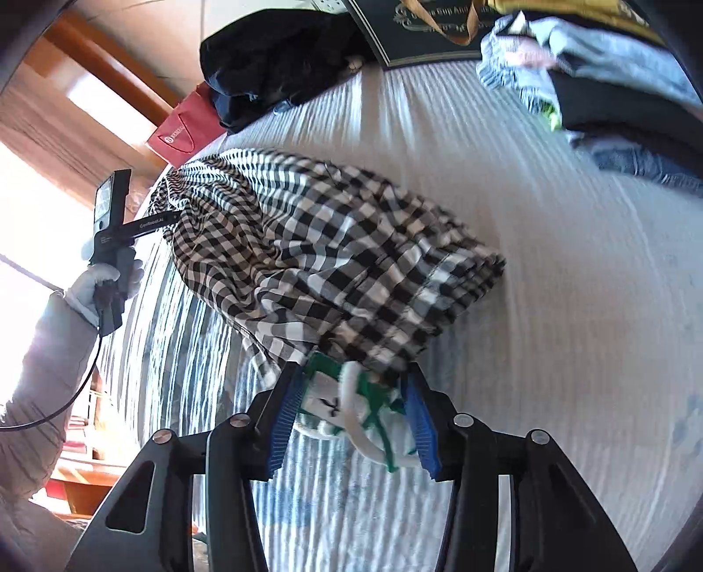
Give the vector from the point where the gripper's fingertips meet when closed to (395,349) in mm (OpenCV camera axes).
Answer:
(22, -12, 5)

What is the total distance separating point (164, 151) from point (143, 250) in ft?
1.04

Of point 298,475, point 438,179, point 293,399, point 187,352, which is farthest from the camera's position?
point 187,352

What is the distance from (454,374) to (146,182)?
1877 mm

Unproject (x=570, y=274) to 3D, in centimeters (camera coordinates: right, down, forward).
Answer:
(13.7, -1.6, 12.8)

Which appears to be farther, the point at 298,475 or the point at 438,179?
the point at 438,179

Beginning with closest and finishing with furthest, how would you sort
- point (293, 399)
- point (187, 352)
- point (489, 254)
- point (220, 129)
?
point (293, 399)
point (489, 254)
point (187, 352)
point (220, 129)

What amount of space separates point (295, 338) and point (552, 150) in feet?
0.82

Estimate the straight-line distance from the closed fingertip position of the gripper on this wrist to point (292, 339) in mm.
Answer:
40

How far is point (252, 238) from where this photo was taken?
0.23m

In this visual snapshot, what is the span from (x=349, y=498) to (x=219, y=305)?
0.531 ft

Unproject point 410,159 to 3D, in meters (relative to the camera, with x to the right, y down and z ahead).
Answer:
(0.054, -0.124, 0.215)

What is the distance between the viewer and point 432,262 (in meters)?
0.14

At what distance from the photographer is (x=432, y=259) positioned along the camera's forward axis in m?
0.14

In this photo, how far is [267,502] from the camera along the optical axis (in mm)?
160

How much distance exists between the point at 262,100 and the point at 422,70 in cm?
28.4

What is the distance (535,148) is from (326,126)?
0.813ft

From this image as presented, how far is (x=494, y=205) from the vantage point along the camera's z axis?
0.17 m

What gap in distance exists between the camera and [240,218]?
24.9 centimetres

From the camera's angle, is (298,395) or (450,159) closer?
(298,395)

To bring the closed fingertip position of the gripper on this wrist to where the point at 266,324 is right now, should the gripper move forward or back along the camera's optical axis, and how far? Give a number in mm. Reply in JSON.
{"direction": "forward", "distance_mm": 27}

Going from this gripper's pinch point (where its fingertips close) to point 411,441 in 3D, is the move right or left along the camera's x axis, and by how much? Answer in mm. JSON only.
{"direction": "right", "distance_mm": 35}

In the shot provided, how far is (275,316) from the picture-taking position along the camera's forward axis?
157mm

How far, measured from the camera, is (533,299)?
5.35 inches

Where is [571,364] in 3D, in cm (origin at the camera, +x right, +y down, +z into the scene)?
(12.6, 3.7, 11.3)

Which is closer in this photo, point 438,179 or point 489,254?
point 489,254

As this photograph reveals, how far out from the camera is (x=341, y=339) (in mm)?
141
